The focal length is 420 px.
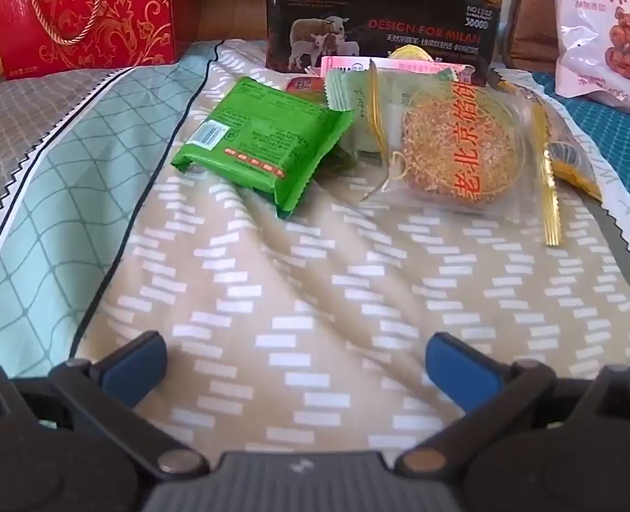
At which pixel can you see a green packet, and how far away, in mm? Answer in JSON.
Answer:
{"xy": [261, 143], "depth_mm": 199}

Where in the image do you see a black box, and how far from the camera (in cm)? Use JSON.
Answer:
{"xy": [380, 23], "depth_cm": 29.8}

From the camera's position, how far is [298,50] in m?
0.314

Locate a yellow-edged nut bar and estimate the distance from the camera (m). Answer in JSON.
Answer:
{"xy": [569, 162], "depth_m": 0.215}

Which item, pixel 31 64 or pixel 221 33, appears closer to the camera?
pixel 31 64

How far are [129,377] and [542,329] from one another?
0.162m

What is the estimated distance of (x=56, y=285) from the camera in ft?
0.486

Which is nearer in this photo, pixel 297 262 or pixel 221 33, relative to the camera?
pixel 297 262

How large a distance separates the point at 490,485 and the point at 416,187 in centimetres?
15.9

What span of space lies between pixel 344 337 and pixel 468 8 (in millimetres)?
297

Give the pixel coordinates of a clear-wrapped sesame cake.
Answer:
(453,145)

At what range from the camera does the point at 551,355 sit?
0.498 ft

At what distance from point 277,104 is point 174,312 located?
0.122m

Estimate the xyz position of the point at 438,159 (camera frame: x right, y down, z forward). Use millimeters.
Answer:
(61, -47, 194)

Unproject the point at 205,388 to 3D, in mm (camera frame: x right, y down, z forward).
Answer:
(-39, 48, 140)

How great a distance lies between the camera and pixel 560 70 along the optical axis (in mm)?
346

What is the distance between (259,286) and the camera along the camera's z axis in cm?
16.5

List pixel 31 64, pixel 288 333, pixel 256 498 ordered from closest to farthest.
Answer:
pixel 256 498
pixel 288 333
pixel 31 64

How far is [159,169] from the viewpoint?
221mm

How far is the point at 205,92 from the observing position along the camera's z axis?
0.292m

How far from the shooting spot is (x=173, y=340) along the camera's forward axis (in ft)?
0.496
